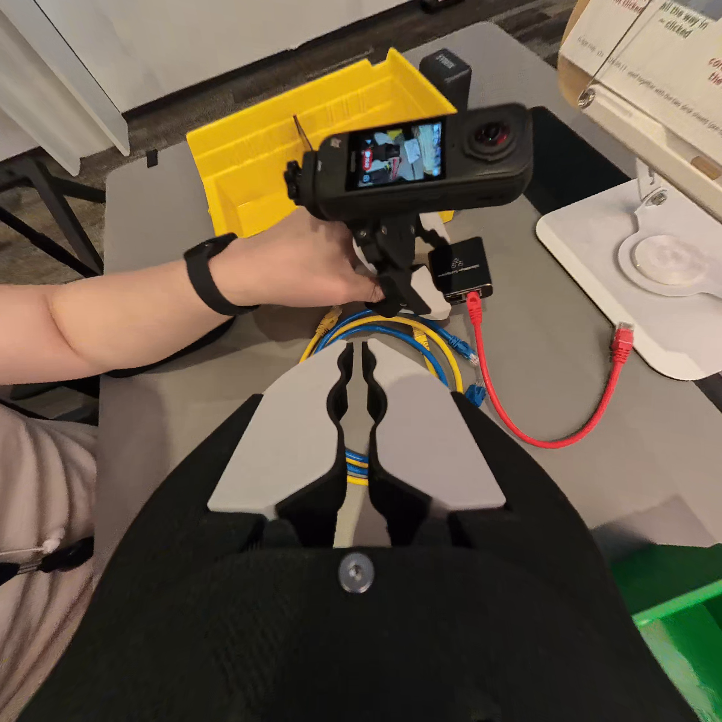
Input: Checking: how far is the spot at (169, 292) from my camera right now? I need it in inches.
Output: 10.1
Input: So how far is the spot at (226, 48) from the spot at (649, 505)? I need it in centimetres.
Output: 301.9
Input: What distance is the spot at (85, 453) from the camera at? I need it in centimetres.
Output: 36.1
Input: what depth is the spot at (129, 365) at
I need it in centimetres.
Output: 32.2
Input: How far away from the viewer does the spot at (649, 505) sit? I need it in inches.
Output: 9.5
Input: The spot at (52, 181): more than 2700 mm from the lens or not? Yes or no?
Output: No.
